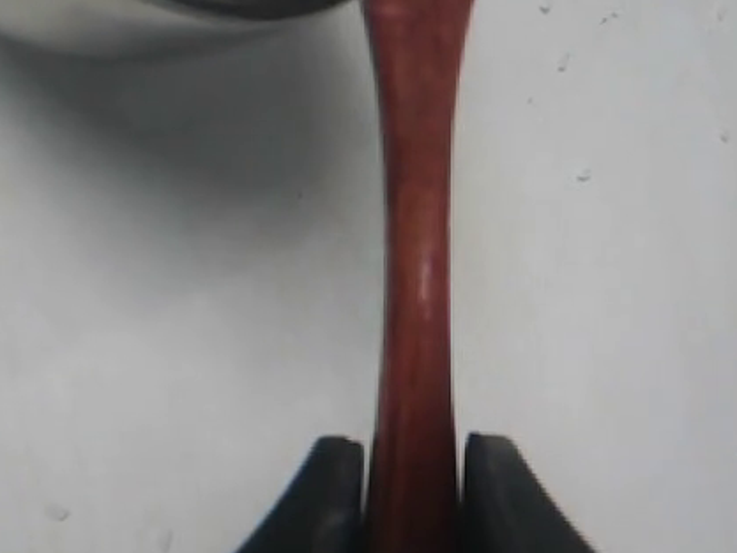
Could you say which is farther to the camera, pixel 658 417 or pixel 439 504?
pixel 658 417

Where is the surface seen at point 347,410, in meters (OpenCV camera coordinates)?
(-0.005, 0.033, 0.217)

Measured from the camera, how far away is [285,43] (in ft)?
0.629

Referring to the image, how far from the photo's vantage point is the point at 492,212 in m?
0.230

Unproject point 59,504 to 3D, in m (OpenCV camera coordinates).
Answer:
(-0.063, 0.046, 0.184)

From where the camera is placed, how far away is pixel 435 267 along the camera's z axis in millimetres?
102

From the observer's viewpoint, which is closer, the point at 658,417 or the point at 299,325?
the point at 299,325

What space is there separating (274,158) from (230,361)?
4.7 cm

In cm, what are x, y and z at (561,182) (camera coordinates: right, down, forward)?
(5.4, -2.6, 24.1)

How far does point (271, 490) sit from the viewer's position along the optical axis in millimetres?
210

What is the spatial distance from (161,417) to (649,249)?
0.155 metres

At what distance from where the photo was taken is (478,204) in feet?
0.745

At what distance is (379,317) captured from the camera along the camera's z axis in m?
0.217

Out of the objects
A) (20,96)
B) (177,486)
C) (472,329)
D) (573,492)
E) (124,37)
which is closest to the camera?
(124,37)

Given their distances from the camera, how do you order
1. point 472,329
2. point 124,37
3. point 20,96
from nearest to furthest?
point 124,37 < point 20,96 < point 472,329

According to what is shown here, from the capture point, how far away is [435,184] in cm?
10.2

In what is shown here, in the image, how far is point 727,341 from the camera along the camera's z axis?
0.962ft

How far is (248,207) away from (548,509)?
11.6 centimetres

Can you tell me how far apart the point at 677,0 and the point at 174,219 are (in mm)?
163

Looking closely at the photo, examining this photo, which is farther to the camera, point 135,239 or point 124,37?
point 135,239

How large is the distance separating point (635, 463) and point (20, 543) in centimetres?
18.4

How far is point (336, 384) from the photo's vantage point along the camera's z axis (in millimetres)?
214

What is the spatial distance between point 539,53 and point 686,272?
0.094 metres
